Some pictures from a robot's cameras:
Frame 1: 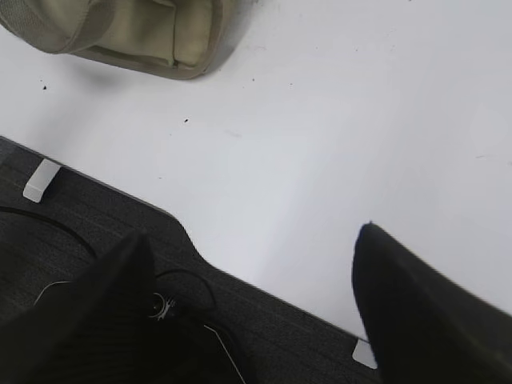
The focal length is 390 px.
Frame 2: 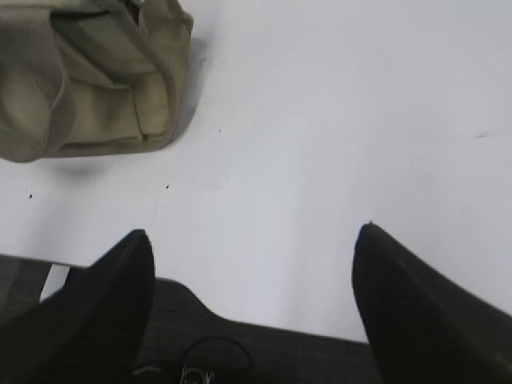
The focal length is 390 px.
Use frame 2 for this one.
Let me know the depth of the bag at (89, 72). 13.0 inches
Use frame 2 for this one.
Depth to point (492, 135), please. 13.7 inches
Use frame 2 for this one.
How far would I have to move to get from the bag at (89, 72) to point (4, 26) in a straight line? 2.8 inches
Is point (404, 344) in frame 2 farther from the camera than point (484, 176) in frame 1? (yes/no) no
